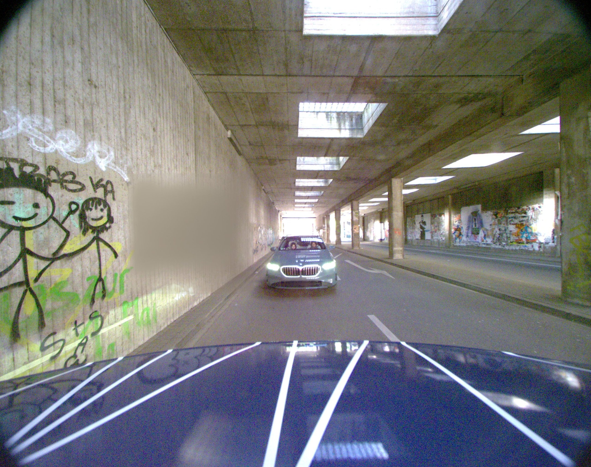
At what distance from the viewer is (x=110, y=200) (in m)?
2.45

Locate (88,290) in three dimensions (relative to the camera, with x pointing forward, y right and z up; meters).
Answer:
(2.16, -2.14, -0.59)

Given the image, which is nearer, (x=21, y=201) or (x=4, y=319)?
(x=4, y=319)

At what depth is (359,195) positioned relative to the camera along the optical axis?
619 inches

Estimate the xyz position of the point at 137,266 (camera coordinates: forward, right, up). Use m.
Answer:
(2.85, -2.15, -0.45)

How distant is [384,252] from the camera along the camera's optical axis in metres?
16.5

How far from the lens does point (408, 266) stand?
8.86 meters

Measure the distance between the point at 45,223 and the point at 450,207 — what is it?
22.0 m

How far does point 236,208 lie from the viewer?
7930 mm

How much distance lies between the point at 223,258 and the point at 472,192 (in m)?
18.3

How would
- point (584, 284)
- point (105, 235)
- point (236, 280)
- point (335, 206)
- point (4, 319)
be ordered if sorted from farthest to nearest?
point (335, 206) > point (236, 280) > point (584, 284) > point (105, 235) > point (4, 319)

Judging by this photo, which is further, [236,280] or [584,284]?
[236,280]

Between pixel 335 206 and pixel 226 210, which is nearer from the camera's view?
pixel 226 210

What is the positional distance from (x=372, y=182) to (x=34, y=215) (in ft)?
44.8

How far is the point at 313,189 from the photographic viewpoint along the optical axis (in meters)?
15.3

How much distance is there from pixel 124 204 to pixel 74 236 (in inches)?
28.6

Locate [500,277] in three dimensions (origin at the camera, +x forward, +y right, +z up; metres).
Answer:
(6.97, 6.85, -1.49)

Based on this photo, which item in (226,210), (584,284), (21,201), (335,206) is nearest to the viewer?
(21,201)

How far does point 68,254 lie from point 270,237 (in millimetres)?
16998

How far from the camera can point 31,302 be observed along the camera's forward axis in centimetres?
169

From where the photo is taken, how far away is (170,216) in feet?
11.9

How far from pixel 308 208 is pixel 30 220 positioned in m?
26.4

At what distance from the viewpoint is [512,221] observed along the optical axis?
1278cm
